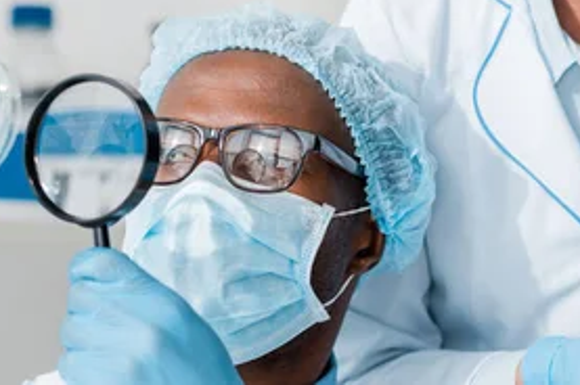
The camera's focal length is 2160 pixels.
Can you estimate how wide the magnifying glass actually is? Measure in cm. Answer in a sentence. -> It's about 10 centimeters across.
What depth would a depth sensor at the camera report for the eyeglasses? Measure in cm. Tell me briefly. -> Depth: 139 centimeters.
Tell me the distance between the camera and the blue medical face mask at (235, 258). Measure in cm. Answer in a sentence. -> It's 136 centimeters away.
